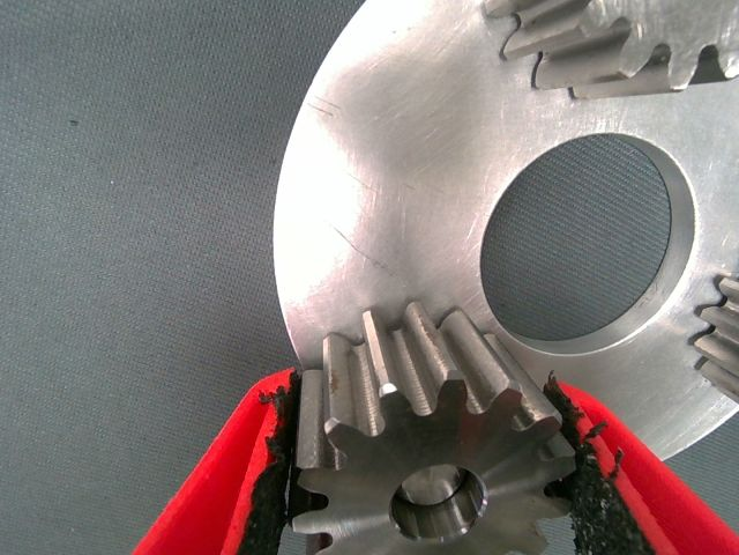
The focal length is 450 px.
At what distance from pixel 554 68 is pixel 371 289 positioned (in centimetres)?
5.5

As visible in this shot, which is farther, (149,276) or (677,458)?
(677,458)

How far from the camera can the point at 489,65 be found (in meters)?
0.086

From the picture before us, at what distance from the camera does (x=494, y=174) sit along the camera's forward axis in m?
0.094

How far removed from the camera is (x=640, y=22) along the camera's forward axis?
6.2cm

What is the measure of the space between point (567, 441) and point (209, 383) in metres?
0.080

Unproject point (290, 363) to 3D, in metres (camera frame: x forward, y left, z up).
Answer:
(0.109, 0.021, -0.019)

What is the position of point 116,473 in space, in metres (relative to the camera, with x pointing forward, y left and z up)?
(0.114, 0.066, -0.048)

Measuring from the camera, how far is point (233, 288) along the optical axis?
101 millimetres

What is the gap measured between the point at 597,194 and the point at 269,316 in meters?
0.082

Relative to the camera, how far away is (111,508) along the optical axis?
0.117 m

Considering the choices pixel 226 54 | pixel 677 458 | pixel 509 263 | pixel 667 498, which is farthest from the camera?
pixel 677 458

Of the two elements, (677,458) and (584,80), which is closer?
(584,80)

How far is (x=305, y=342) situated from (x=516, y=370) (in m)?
0.045

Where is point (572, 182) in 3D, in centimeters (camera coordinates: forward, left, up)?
(10.3, -4.5, 2.3)

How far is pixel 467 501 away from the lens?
3.16 inches

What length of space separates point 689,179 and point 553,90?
4.0cm

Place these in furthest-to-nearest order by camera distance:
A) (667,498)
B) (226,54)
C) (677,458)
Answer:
(677,458) > (226,54) > (667,498)

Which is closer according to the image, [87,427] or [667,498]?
[667,498]

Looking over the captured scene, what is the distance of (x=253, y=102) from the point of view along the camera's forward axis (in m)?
0.090

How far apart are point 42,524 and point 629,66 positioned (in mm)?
163

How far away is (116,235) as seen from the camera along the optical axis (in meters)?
0.094

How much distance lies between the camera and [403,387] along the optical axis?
0.073m
